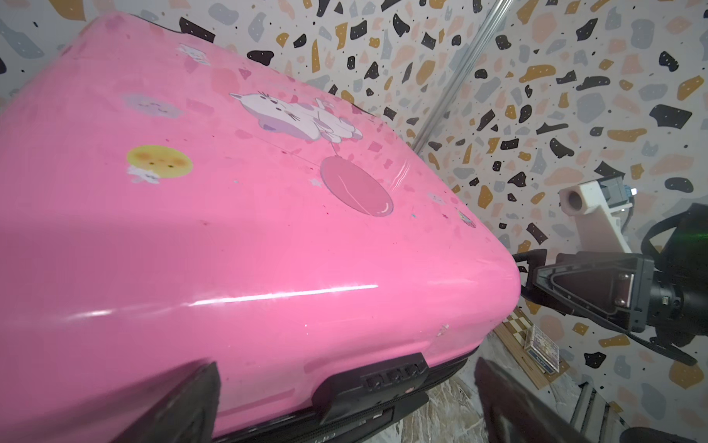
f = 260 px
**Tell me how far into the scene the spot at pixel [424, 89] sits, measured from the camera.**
773 mm

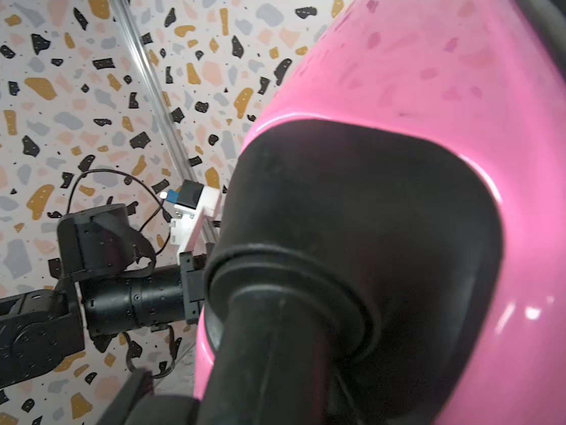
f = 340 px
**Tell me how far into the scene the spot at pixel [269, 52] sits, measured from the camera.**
664 mm

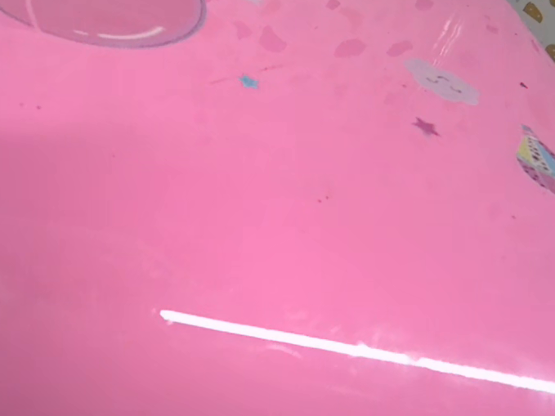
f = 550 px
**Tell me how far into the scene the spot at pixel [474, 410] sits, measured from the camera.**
101 mm

